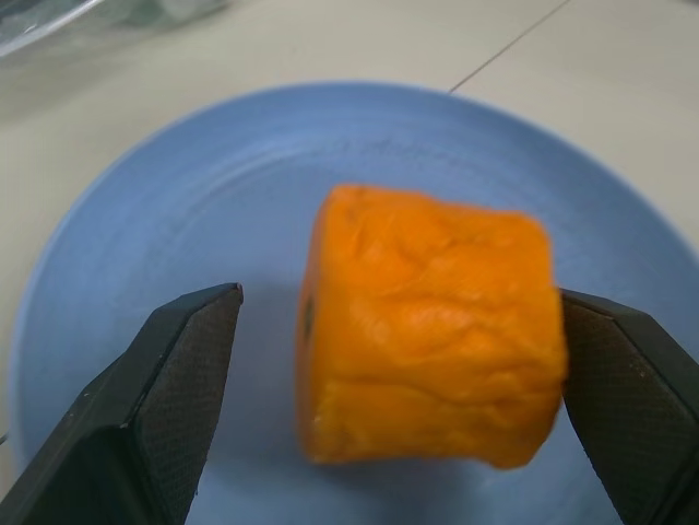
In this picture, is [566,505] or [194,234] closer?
[566,505]

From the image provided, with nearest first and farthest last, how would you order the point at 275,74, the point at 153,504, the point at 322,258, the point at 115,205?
the point at 153,504 → the point at 322,258 → the point at 115,205 → the point at 275,74

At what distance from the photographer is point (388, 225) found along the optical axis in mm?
88

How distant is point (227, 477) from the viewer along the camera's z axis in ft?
0.33

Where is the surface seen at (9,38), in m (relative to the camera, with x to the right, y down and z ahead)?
(-0.139, -0.091, 0.172)

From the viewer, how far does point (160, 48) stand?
0.23m

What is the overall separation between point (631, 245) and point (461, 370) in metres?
0.11

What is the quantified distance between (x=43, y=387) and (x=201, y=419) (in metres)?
0.05

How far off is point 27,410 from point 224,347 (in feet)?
0.17

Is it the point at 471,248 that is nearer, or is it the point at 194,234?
the point at 471,248

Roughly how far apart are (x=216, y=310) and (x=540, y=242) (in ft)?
0.23

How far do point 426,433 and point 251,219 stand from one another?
0.10 m

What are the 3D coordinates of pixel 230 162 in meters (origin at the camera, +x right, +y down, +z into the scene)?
(-0.046, -0.039, 0.164)

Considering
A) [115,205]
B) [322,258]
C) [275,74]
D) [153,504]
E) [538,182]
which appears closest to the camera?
[153,504]

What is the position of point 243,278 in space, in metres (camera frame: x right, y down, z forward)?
(-0.035, 0.005, 0.139)

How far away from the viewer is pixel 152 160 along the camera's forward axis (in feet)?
0.48

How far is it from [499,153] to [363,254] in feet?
0.39

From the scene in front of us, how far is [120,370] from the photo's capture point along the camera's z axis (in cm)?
6.4

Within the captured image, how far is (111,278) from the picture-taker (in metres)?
0.13

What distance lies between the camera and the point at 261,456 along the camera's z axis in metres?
0.10

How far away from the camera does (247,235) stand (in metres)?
0.15

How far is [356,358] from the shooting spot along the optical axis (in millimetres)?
74

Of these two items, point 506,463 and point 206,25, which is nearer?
point 506,463
